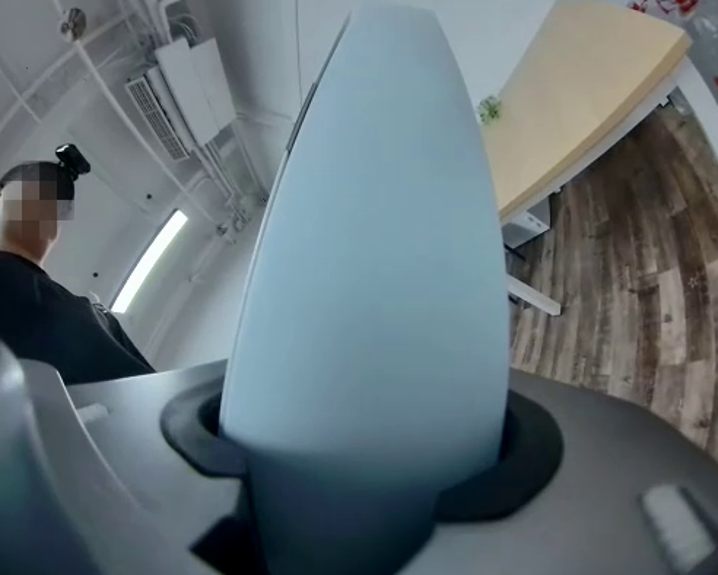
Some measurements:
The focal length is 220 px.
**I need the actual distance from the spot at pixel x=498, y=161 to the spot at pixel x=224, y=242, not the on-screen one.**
396 centimeters

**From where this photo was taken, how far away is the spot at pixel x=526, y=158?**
Its depth is about 50 centimeters.

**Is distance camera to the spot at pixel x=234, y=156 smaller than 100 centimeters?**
nope

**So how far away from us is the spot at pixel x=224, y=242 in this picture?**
It's 339 centimeters away.

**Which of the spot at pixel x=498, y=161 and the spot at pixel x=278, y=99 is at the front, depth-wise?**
It's the spot at pixel x=498, y=161.

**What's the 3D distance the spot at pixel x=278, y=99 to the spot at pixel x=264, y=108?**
Best guess: 29 centimeters.

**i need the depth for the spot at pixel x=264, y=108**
It's 185 centimeters away.

